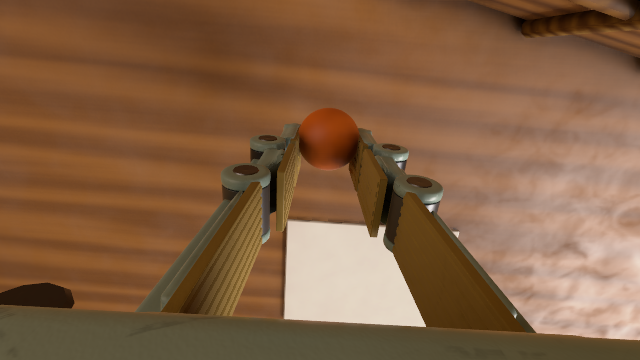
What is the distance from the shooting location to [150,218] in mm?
303

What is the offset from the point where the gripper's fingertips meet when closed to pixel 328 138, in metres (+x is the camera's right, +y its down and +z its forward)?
(0.001, -0.010, -0.021)

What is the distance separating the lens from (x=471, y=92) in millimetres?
254

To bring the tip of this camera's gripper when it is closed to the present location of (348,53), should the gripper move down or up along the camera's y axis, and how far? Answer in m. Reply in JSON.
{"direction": "up", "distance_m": 0.089}

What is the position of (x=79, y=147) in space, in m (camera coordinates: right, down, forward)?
(-0.223, -0.030, 0.273)

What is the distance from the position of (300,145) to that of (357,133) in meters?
0.038

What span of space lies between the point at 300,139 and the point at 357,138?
37mm

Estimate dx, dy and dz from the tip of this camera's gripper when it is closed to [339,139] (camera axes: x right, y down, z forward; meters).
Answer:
(0.007, -0.010, -0.020)

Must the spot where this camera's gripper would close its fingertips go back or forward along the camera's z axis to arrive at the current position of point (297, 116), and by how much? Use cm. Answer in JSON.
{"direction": "forward", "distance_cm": 6.2}

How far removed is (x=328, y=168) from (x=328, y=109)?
38mm

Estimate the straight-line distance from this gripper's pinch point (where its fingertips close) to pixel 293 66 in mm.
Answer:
96

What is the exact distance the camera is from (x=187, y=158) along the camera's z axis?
0.909ft

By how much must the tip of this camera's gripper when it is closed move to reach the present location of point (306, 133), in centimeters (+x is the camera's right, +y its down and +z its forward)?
(-1.3, -1.4, -1.5)

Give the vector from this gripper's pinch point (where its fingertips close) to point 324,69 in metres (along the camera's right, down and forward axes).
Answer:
(-0.001, -0.078, 0.047)

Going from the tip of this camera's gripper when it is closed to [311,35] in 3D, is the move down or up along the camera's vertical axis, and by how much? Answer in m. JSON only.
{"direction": "up", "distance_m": 0.101}

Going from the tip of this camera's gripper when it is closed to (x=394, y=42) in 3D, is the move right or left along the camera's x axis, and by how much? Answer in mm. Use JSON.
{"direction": "right", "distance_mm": 56}

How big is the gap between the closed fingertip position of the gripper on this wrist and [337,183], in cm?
9.1

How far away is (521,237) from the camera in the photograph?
312 mm

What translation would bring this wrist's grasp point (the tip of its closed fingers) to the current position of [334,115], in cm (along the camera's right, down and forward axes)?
(0.4, -2.5, -1.7)

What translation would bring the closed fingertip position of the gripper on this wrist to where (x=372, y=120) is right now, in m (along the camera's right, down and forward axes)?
(0.042, -0.038, 0.064)
